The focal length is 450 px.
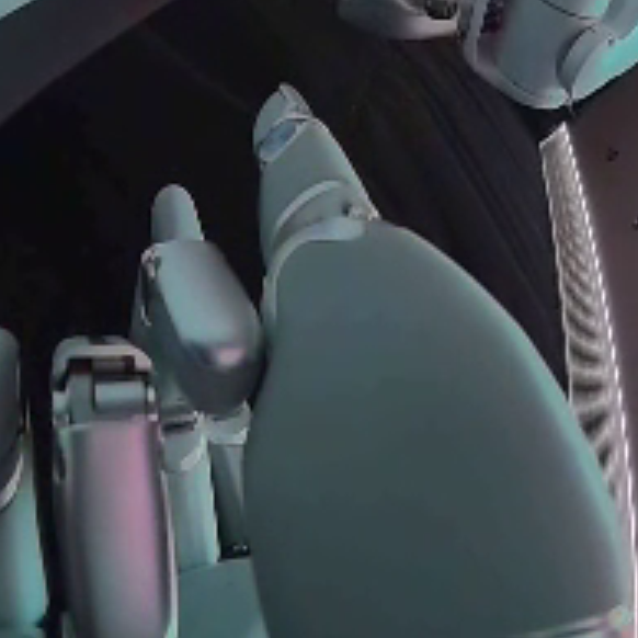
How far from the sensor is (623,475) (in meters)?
1.36

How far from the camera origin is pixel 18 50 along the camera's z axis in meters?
0.24

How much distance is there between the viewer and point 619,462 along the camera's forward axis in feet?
4.55

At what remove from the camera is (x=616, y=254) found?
183.8cm

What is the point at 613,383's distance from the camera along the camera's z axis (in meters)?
1.56

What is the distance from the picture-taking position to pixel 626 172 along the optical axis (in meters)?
1.99

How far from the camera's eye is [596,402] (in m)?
1.57

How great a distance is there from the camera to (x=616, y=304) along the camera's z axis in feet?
5.63

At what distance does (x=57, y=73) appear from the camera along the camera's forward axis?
319 millimetres
